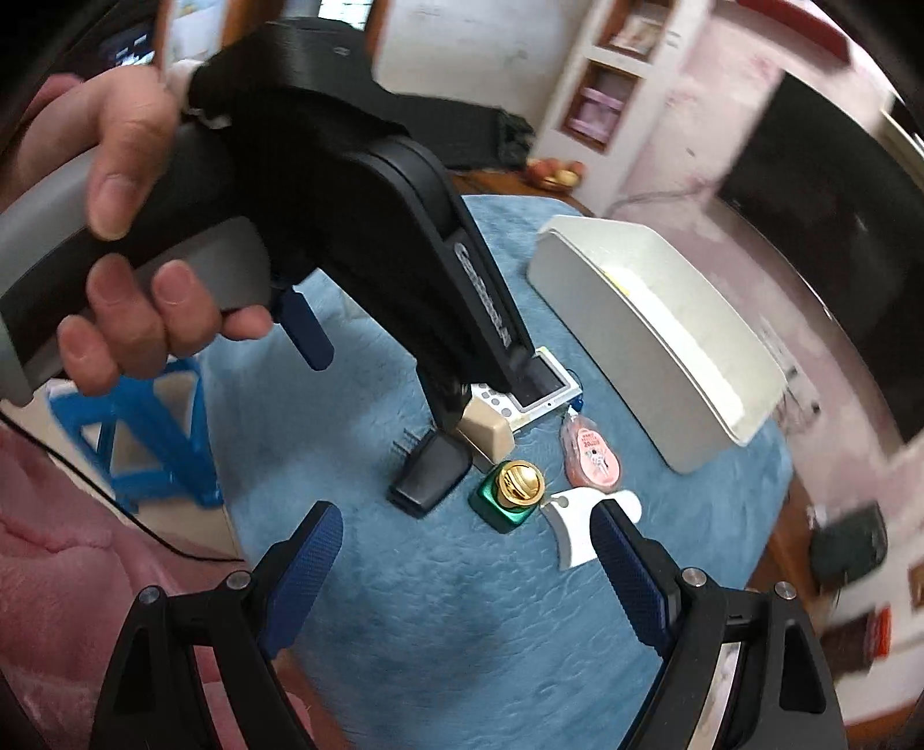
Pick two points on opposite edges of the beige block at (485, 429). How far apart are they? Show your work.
Physical size ≈ 2.8 cm
Edges: (471, 445), (500, 414)
Size in the image = sqrt((500 - 471)^2 + (445 - 414)^2) = 42 px
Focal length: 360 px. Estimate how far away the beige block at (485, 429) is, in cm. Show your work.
Distance from the camera = focal length * physical size / size in the image = 360 * 2.8 / 42 = 24.0 cm
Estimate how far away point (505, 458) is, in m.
0.264
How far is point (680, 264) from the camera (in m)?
0.423
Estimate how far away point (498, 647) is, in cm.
18.7
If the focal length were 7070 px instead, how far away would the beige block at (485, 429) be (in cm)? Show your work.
Distance from the camera = focal length * physical size / size in the image = 7070 * 2.8 / 42 = 471.3 cm
